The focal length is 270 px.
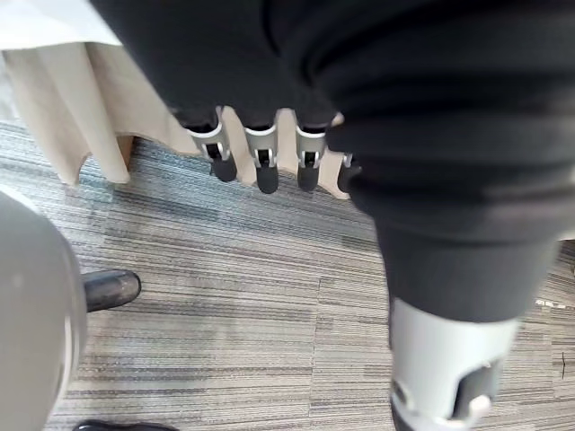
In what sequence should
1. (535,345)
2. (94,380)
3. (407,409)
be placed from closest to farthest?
1. (407,409)
2. (94,380)
3. (535,345)

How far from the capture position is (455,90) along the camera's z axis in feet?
0.143

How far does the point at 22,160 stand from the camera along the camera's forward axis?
1.503 feet

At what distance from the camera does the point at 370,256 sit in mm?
693

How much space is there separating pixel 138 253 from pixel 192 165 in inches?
7.93

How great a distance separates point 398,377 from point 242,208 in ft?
1.786

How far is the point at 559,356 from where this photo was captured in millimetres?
942

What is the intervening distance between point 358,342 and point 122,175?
1.991 ft

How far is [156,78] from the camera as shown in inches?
2.87

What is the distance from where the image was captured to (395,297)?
0.200ft

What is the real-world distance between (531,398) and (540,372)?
96mm

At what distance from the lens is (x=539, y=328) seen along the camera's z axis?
3.007 ft

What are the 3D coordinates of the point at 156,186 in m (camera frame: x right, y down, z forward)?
(-0.274, -0.079, 0.533)

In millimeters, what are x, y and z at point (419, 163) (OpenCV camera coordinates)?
(22, -11, 48)

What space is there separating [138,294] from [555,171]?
574 mm

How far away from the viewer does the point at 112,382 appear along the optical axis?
1.519ft

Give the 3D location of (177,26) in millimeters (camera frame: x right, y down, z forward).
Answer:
(-25, -43, 57)

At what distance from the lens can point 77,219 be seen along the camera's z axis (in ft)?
1.567

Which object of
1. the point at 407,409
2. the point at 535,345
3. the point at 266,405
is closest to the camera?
the point at 407,409

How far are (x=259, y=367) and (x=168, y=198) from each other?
38.6 cm

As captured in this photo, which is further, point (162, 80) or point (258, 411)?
point (258, 411)

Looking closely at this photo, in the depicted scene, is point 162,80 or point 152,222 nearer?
point 162,80

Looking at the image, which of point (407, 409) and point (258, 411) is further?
point (258, 411)
